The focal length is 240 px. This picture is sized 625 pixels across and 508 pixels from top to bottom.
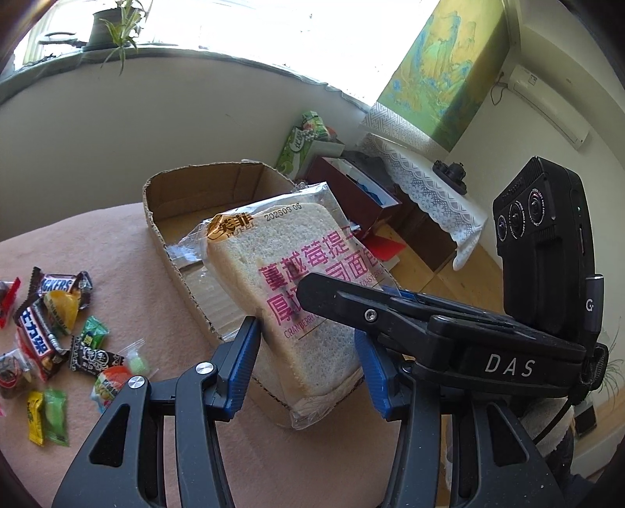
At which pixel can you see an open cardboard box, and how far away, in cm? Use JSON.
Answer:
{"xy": [184, 195], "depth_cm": 24.4}

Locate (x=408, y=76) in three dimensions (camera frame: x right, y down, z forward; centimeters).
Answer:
(45.9, -83.8, 79.6)

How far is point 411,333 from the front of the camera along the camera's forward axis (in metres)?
0.068

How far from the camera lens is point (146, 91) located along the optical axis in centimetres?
37.2

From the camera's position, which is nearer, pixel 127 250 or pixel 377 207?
pixel 127 250

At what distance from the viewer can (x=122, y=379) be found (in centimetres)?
11.5

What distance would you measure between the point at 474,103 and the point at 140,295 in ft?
7.507

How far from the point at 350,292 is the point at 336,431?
14.8 cm

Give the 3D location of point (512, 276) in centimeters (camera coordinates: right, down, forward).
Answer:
(12.4, 1.0, 10.7)

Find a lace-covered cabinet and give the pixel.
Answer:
(430, 184)

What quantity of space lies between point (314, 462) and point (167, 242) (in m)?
0.248

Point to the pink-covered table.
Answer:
(98, 242)

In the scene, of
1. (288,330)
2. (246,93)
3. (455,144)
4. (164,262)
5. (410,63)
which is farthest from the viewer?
(455,144)

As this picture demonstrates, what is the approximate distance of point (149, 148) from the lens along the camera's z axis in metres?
0.497

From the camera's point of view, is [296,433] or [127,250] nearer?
[296,433]

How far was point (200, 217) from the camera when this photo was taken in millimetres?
266

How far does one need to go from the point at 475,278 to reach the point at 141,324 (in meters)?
1.603

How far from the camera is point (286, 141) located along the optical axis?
803mm

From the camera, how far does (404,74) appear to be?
2.541ft

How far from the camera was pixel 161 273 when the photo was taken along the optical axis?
20.0 centimetres
